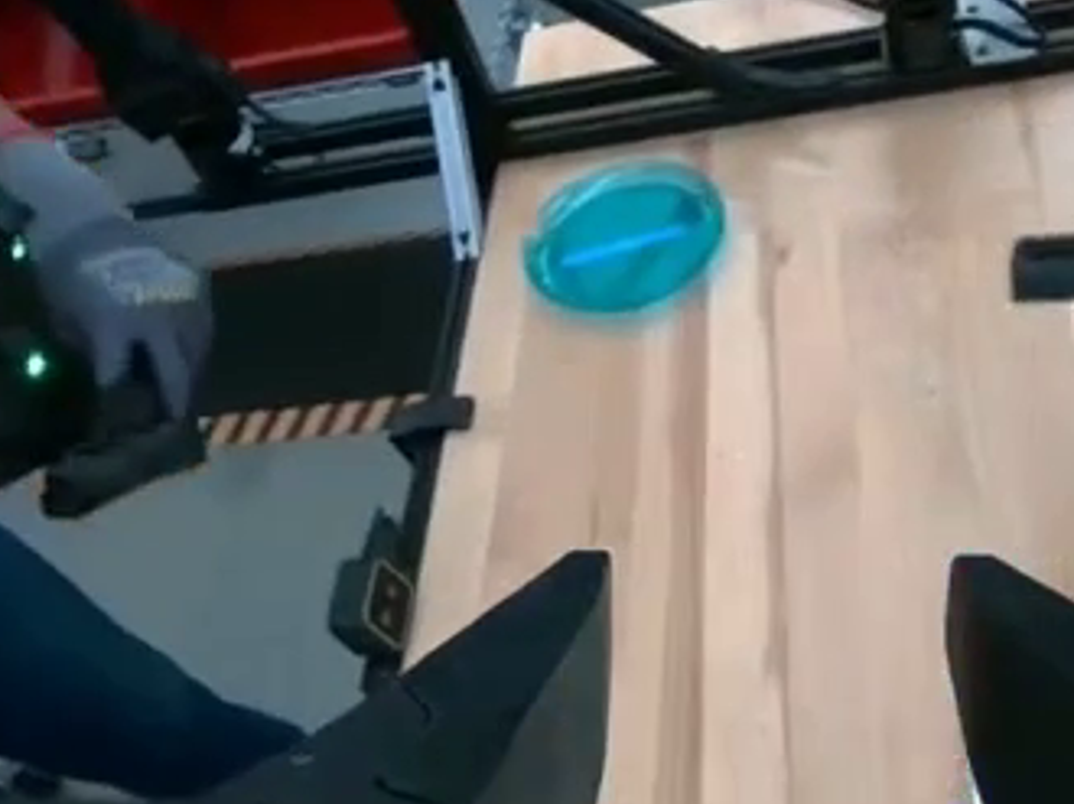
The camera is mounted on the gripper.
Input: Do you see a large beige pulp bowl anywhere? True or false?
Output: False
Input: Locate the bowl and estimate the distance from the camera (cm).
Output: column 626, row 232, 82 centimeters
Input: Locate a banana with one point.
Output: Banana not found
